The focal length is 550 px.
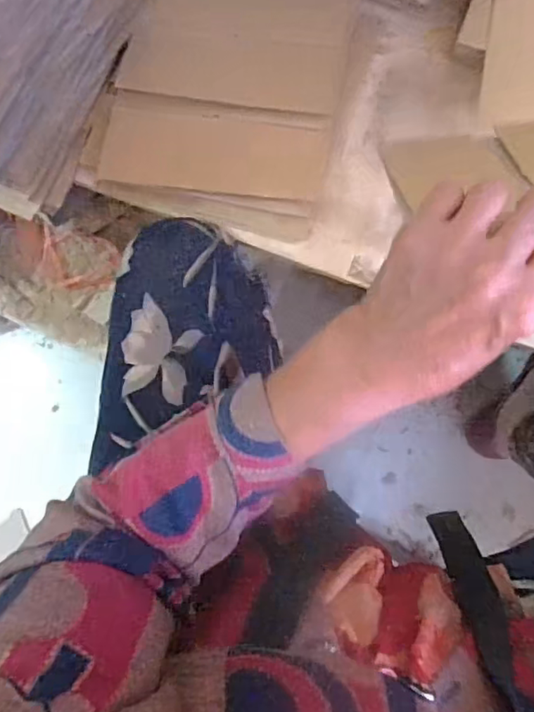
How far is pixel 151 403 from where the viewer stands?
1.400ft

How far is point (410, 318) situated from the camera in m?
0.257

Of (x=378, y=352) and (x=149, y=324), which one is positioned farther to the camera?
(x=149, y=324)

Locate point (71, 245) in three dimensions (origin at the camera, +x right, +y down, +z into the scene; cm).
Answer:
(-21.3, -12.1, 60.2)

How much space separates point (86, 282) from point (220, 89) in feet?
0.838

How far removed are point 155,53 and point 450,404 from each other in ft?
1.902

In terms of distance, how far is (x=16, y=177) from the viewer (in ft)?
1.561

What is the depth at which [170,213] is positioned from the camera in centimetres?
51.3

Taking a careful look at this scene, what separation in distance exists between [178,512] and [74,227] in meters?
0.405

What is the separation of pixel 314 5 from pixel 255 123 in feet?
0.381

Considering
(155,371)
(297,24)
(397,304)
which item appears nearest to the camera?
(397,304)

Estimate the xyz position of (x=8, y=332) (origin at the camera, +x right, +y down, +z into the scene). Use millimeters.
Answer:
(-410, -37, 876)

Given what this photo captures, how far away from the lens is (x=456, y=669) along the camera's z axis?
29.7 cm

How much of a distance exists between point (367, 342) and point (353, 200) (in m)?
0.260

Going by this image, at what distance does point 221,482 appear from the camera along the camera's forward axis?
0.977 feet

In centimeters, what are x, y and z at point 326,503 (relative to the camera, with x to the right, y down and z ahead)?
(4.9, 12.1, 44.8)

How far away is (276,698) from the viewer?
212 mm

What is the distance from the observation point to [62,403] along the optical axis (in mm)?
875

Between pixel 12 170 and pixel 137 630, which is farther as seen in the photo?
pixel 12 170

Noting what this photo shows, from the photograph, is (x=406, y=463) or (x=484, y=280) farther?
(x=406, y=463)

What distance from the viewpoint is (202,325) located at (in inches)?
17.57

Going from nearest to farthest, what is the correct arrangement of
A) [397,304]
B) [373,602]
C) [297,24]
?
[397,304]
[373,602]
[297,24]

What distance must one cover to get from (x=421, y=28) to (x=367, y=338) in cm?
38.3
